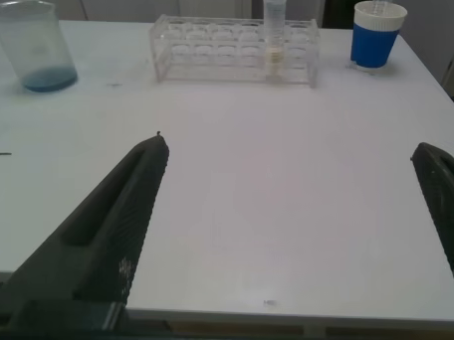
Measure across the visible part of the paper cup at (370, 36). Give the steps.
Physical span ≈ 6.2 cm
Edges: (353, 35), (395, 38)
Span in pixels = √((395 - 353)² + (38 - 35)²) = 42 px
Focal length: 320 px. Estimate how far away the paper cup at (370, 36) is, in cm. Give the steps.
Distance = focal length × physical span / span in pixels = 320 × 6.2 / 42 = 47.2 cm
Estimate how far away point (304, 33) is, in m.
0.487
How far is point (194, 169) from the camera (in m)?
0.345
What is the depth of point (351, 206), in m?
0.312
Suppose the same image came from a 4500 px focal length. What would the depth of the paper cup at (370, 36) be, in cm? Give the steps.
Distance = focal length × physical span / span in pixels = 4500 × 6.2 / 42 = 664.3 cm
